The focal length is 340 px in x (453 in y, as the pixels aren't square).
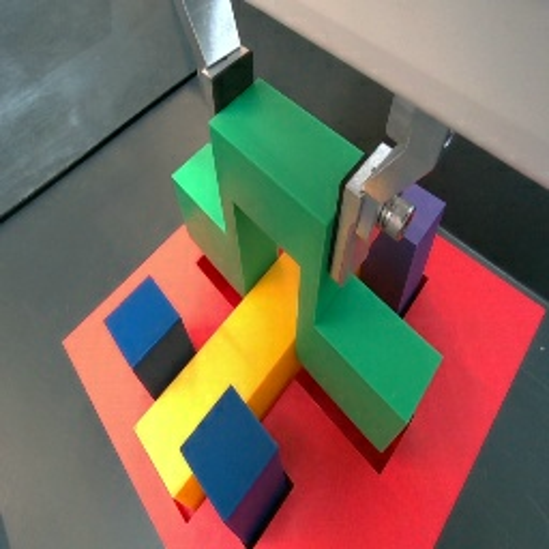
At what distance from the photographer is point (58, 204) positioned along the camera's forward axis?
0.385 metres

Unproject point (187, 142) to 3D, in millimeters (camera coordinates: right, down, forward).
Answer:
(-99, -122, 411)

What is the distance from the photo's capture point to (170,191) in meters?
0.374

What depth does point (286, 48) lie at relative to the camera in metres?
0.367

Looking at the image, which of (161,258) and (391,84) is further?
(161,258)

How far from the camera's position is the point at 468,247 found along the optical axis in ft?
0.982

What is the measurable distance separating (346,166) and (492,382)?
0.143m

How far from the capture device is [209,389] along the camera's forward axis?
181mm

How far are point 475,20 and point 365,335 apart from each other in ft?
0.382

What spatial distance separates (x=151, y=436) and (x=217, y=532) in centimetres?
5.1

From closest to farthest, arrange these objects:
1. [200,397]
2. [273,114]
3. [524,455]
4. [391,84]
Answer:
[391,84] → [273,114] → [200,397] → [524,455]

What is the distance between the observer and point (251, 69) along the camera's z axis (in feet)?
0.482

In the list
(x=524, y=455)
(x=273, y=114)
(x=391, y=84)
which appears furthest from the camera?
(x=524, y=455)

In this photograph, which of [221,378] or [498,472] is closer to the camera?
[221,378]

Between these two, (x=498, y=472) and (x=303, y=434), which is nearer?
(x=303, y=434)

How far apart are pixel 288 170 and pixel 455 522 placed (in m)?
0.203

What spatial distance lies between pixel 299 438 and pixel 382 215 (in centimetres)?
11.9

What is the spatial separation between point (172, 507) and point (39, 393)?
17.4cm

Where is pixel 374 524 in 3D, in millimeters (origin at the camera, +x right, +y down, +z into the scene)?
(54, 95, 168)

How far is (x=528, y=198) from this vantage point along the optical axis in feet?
0.806

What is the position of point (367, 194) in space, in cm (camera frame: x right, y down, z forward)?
(3.1, -1.9, 10.5)

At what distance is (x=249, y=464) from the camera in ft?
0.446

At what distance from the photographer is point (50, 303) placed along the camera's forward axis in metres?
0.322
